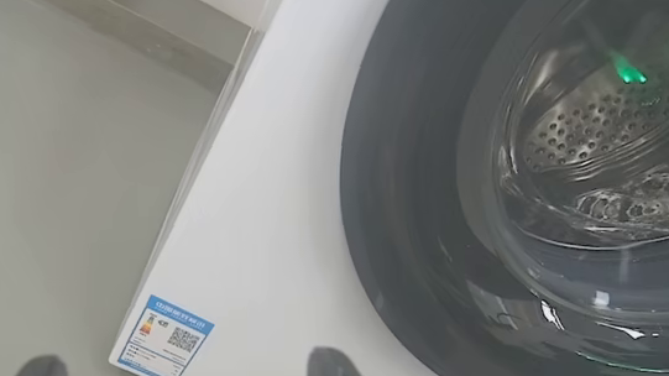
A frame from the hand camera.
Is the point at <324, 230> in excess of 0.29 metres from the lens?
Yep
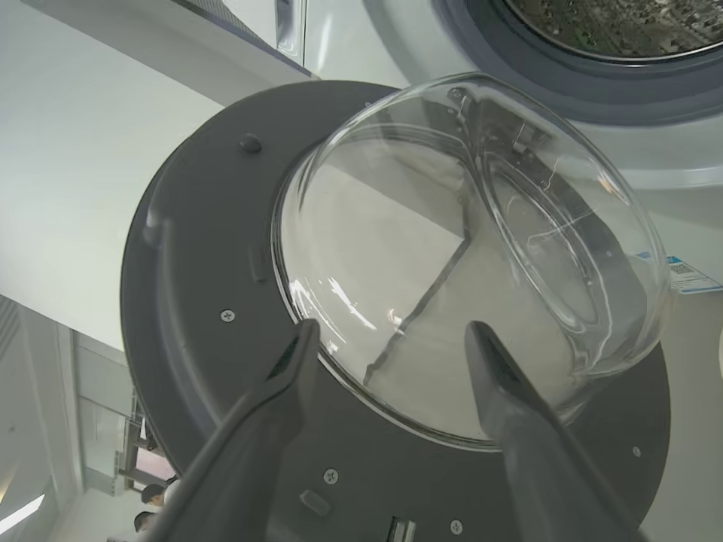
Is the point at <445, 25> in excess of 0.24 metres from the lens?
Yep
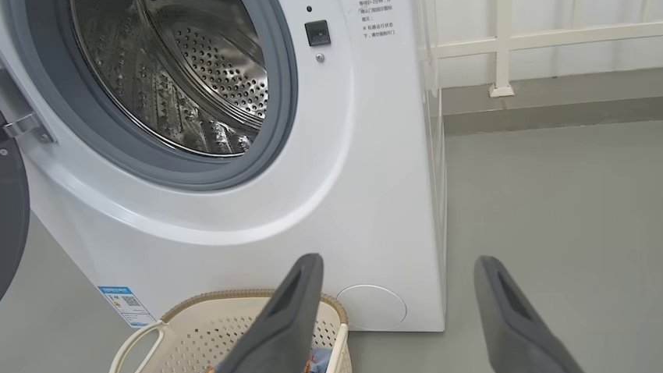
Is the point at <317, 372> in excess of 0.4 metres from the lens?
Yep
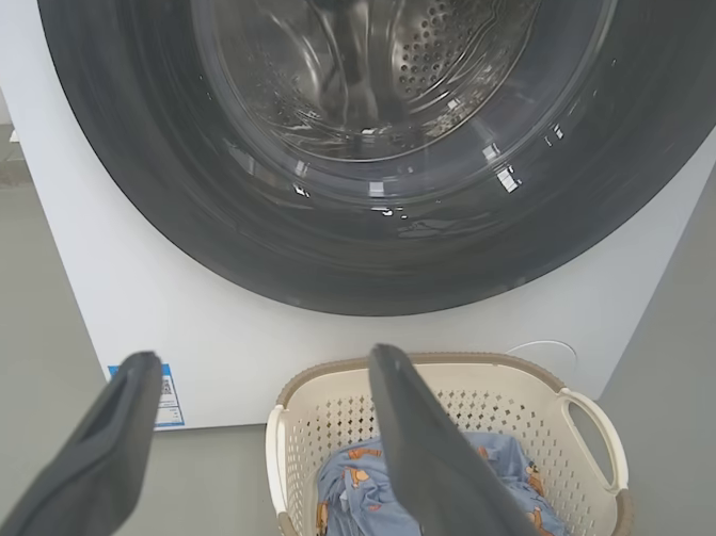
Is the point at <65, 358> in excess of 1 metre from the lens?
Nope
